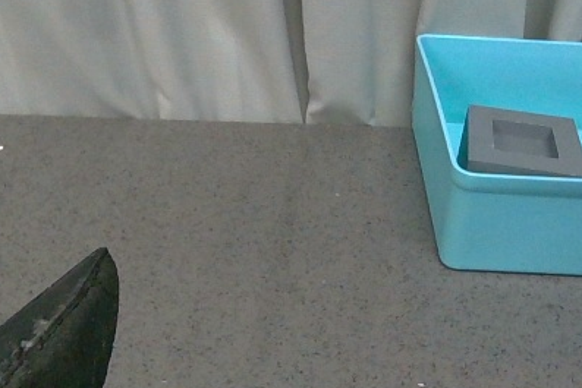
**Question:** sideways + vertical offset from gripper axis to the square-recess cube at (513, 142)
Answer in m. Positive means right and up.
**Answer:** (0.168, -0.167)

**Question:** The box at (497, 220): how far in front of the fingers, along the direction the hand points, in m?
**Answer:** 0.268

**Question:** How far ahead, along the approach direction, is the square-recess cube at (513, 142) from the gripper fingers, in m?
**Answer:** 0.346

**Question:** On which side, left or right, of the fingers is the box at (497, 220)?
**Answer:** right

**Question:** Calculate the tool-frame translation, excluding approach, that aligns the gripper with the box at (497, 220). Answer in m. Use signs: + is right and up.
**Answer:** (0.135, -0.189)

